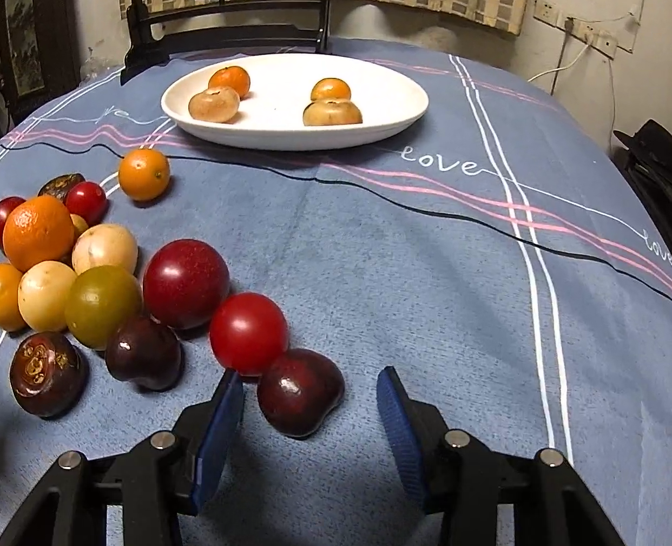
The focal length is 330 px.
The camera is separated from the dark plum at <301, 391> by 0.106 m.
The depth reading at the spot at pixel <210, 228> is 0.185 m.
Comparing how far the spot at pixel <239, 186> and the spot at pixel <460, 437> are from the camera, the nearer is the spot at pixel <460, 437>.
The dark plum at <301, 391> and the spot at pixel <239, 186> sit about 0.154 m from each other.
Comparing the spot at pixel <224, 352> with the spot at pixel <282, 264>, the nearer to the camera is the spot at pixel <224, 352>.
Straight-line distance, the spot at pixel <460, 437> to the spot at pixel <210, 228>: 0.168 m.
